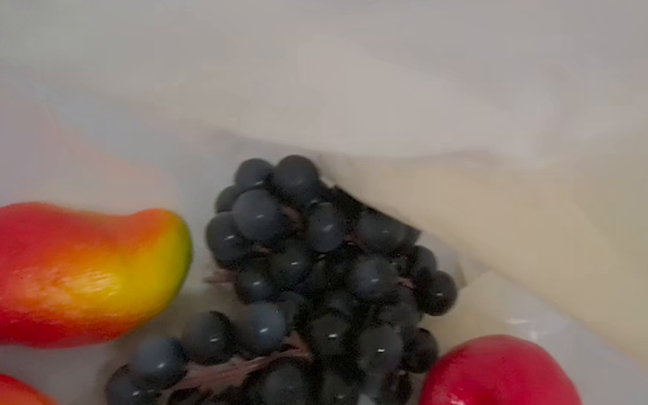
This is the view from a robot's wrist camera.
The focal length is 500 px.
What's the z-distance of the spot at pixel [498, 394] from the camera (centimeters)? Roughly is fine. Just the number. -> 16
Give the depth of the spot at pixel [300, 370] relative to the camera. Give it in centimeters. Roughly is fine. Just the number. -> 17
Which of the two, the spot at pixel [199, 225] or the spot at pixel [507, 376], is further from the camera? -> spot at pixel [199, 225]
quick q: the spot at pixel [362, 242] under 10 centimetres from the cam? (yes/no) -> No.
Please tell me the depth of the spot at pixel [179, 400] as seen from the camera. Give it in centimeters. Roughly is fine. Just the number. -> 18
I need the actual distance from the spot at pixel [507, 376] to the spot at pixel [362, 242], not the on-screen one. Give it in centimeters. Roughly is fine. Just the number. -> 7
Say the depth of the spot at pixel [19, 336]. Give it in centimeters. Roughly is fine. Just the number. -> 18
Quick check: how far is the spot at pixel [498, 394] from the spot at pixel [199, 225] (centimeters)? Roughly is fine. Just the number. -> 16
